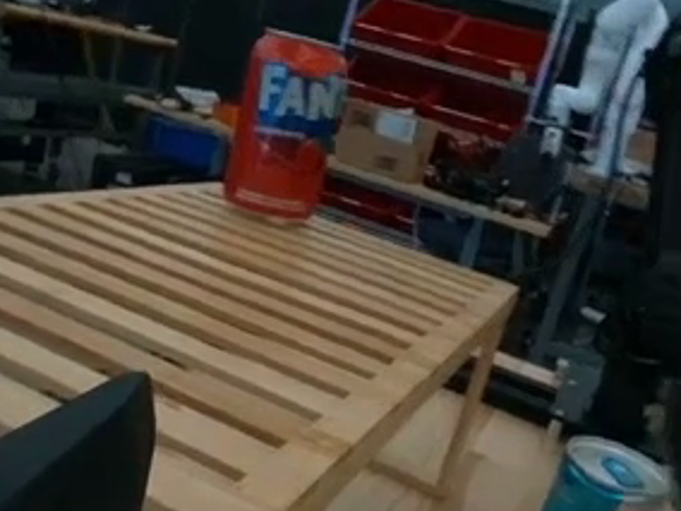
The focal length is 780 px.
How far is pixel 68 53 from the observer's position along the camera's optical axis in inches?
149.13

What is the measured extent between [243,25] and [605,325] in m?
3.941

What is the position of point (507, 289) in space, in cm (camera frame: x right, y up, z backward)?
(11.6, -2.4, -53.4)

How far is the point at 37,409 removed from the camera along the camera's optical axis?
0.731 feet

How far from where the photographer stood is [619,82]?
2.741 m

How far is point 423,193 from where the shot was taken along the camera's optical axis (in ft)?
9.660

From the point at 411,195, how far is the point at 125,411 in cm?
287.6

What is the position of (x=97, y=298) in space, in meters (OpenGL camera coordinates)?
(-0.099, -0.018, -0.317)

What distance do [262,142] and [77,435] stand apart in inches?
17.60

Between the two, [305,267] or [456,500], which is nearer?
[305,267]

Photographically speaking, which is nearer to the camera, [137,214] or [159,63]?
[137,214]

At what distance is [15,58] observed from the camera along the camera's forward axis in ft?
12.011

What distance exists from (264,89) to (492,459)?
0.371 meters

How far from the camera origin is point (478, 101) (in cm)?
402.7

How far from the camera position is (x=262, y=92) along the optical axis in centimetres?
51.0

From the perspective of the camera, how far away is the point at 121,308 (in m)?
0.312

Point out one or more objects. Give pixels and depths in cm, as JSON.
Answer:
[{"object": "shelf", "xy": [65, 303], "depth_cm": 30.5}]
